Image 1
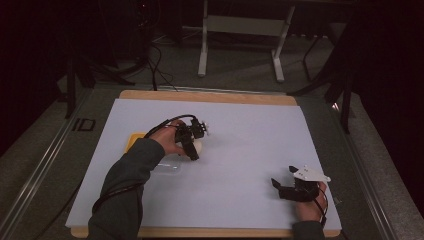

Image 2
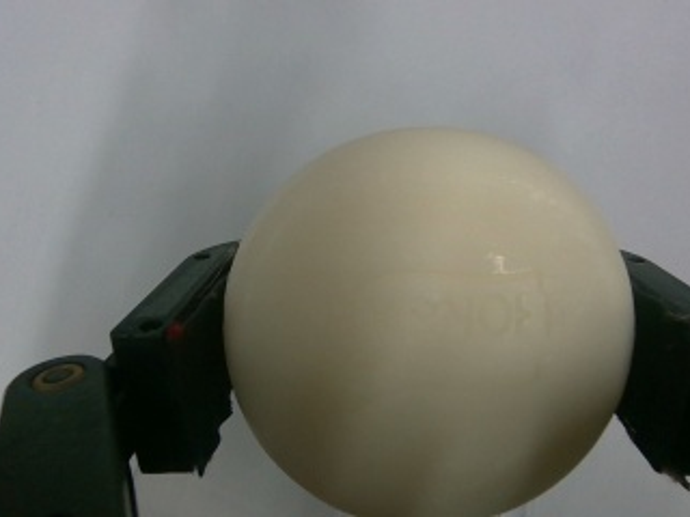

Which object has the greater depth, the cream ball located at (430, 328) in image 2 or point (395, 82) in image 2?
Point (395, 82) in image 2.

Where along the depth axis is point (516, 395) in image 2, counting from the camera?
6.9 centimetres.

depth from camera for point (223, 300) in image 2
8.4 centimetres.

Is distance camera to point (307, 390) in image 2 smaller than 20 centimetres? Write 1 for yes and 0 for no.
1

